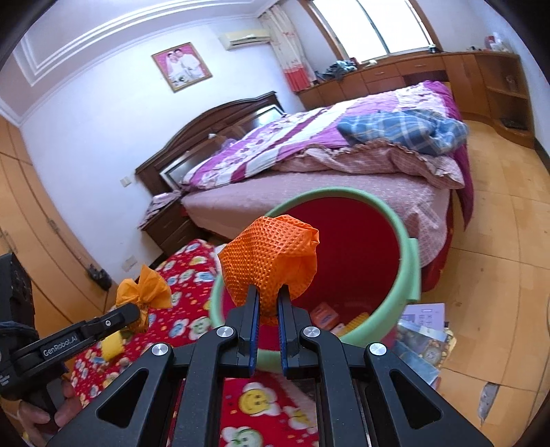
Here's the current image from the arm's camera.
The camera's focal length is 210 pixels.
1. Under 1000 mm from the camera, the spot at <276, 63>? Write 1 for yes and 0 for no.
0
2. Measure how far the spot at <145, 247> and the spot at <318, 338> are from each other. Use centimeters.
about 221.6 cm
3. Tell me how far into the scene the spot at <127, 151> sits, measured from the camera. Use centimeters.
about 162.8 cm
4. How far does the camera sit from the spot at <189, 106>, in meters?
about 1.925 m
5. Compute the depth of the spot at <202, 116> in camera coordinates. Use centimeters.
about 198.6 cm
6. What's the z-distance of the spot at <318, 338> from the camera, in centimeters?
about 7.2 cm
